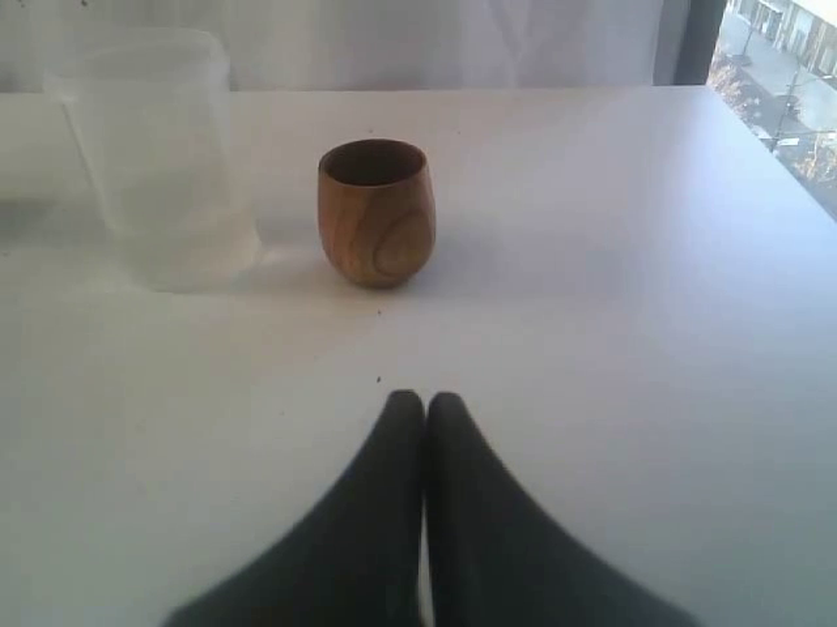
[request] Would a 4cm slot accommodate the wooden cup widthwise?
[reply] no
